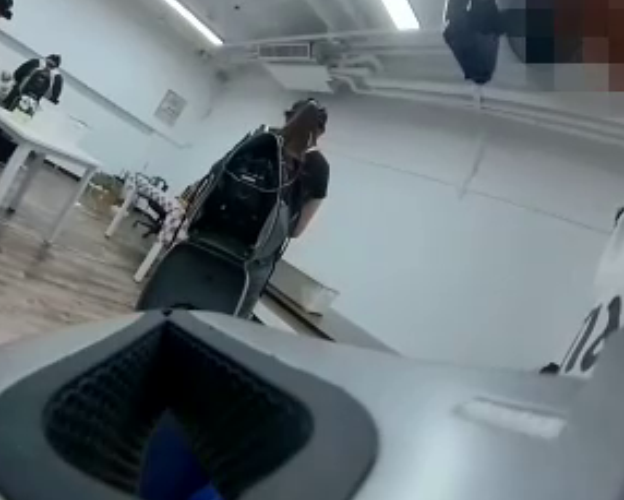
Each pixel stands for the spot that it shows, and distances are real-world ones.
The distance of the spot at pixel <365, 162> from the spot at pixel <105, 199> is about 3.85 m.
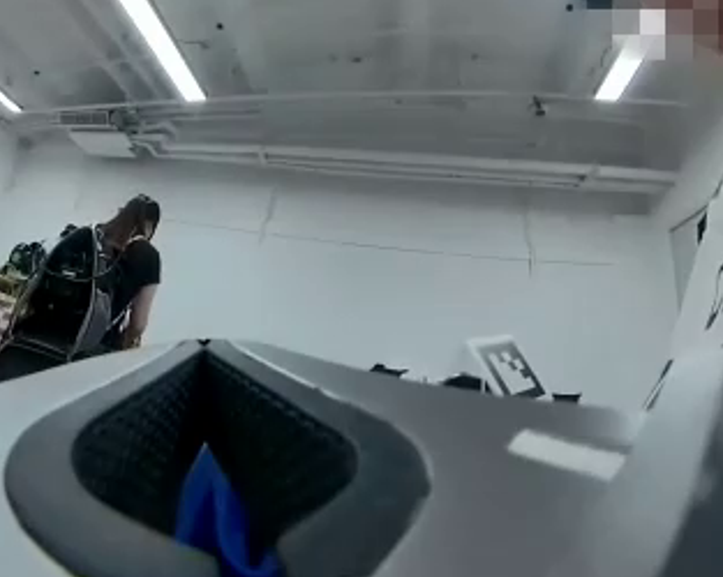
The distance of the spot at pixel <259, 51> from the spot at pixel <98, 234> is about 2.84 m.
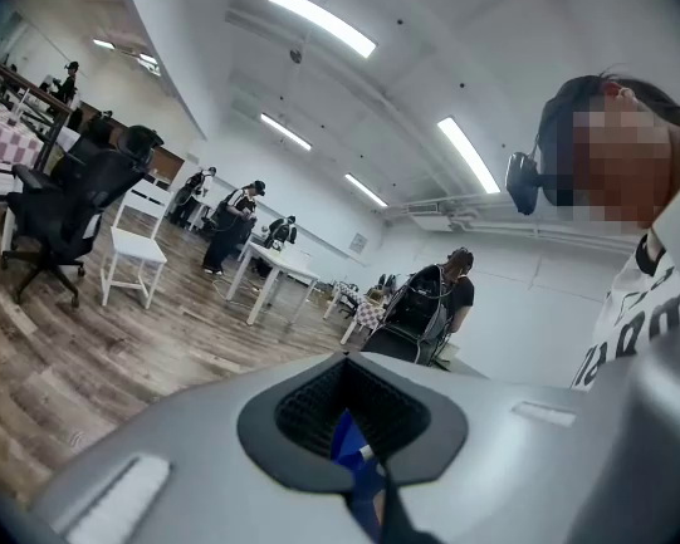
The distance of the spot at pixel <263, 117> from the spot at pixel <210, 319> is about 3.83 m.
